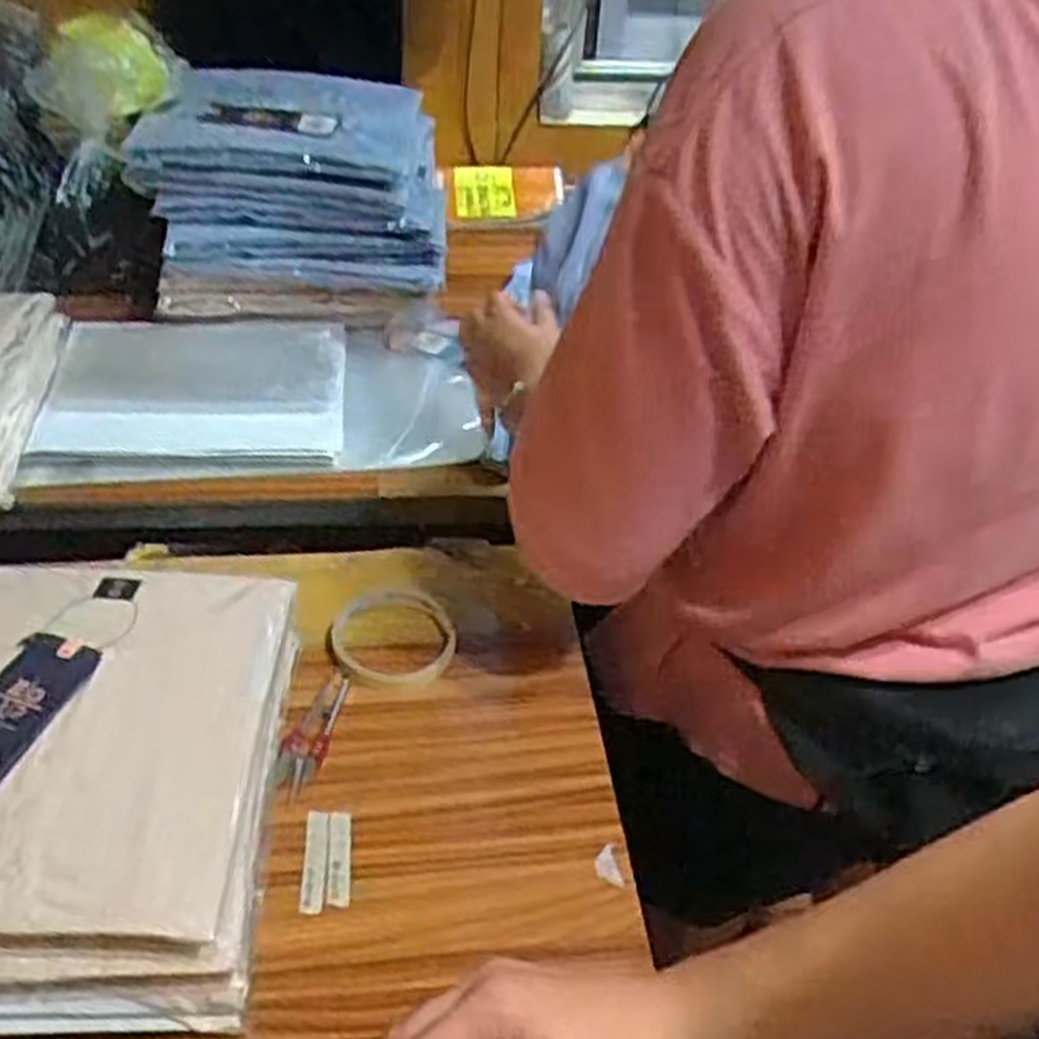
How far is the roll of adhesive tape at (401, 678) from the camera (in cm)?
73.0
